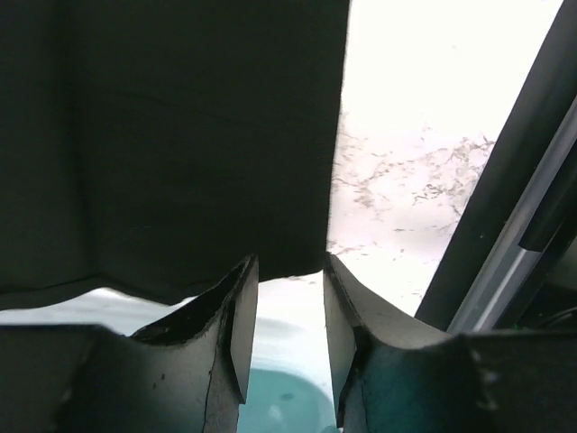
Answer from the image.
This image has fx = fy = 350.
[request] Compute the distance along the gripper's forward axis from the finger tips to the black cloth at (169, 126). Measure in centimeters. Leave out the unit.
[reply] 3.9
[request] What's the horizontal offset of the black cloth from the tool tip in this view (centimeters)? Leave out the unit. Positive means right.
[reply] -4.9
